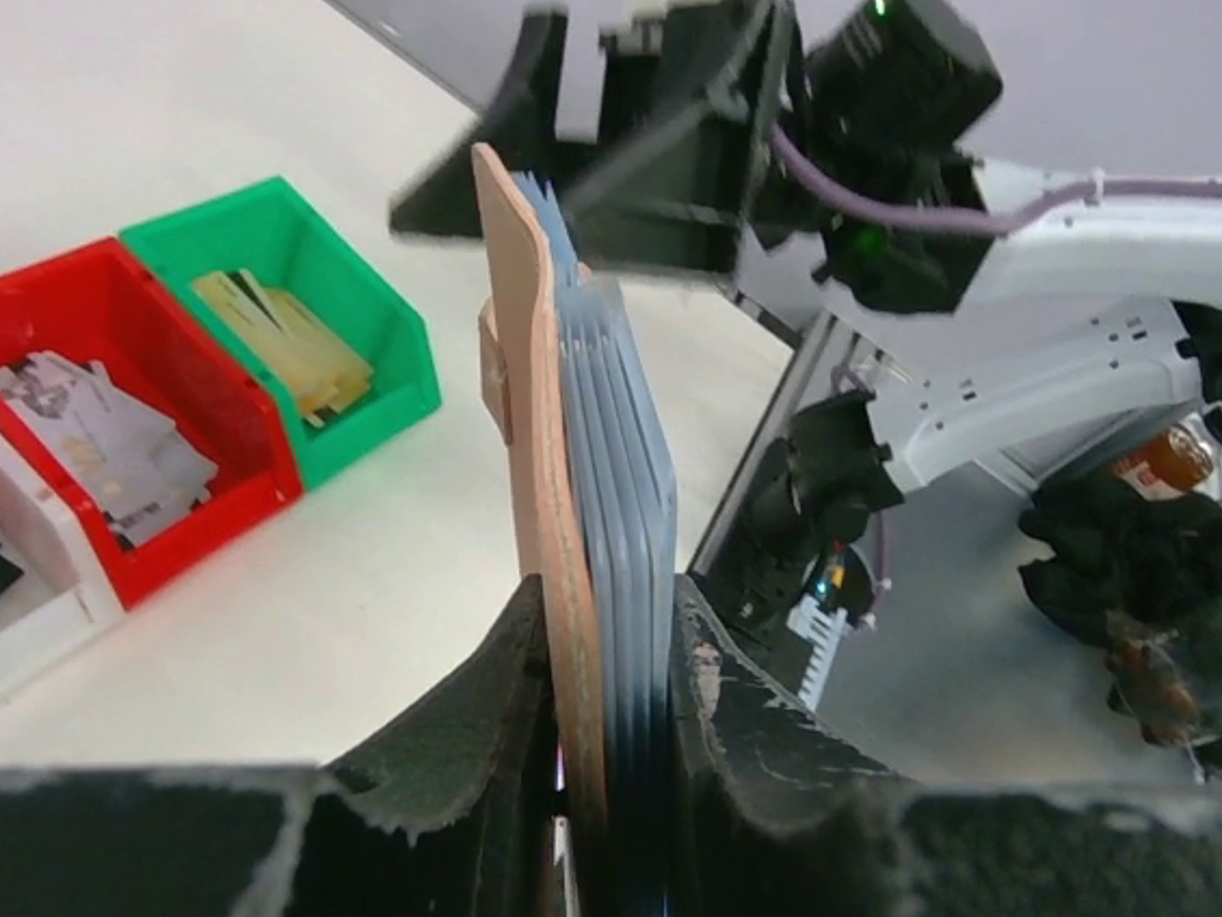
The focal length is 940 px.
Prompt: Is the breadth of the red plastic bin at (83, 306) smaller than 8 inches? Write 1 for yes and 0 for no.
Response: 1

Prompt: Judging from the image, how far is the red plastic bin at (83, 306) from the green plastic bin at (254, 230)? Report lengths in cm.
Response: Straight line: 11.9 centimetres.

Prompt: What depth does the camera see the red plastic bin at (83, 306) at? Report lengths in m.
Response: Maybe 0.545 metres.

